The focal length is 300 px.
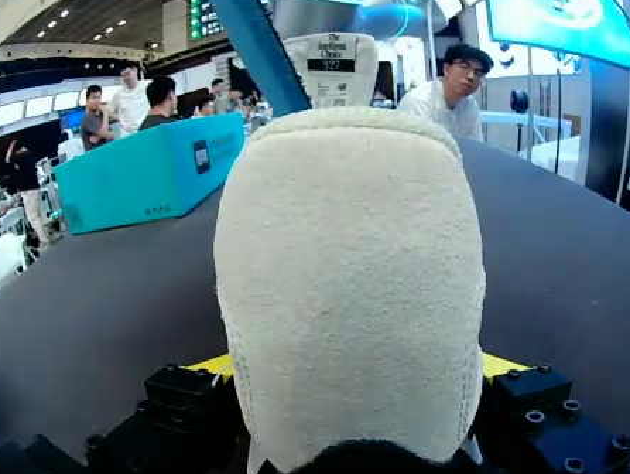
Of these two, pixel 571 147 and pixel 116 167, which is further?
pixel 571 147

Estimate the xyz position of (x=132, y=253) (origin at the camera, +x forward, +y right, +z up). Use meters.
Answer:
(0.323, -0.230, -0.020)

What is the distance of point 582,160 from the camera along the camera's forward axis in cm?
124.6

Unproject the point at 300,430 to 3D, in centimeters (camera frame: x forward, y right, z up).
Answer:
(5.6, -0.5, -4.2)

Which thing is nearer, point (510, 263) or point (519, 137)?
point (510, 263)

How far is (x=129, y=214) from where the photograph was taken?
42.3 cm

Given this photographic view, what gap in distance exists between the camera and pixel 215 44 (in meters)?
5.499

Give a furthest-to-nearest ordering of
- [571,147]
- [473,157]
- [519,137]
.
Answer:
[519,137], [571,147], [473,157]

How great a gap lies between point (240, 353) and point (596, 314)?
0.211m

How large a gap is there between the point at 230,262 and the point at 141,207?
44.1 cm

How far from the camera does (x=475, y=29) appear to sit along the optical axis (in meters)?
3.620

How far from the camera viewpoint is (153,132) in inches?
14.29

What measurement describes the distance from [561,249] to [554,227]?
2.13 inches

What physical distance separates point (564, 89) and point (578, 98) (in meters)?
0.265

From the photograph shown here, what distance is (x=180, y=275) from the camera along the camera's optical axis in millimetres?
261

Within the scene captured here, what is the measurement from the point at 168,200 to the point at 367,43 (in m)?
0.364

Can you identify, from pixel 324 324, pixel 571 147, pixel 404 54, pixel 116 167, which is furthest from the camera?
pixel 404 54

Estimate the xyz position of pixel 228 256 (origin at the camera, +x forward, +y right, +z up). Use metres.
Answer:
(0.064, -0.019, -0.004)

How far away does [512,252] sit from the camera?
216mm

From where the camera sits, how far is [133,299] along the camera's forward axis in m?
0.230

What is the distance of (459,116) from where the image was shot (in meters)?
1.187

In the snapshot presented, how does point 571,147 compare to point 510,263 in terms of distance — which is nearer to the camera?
point 510,263

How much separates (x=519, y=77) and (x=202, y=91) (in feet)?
19.744
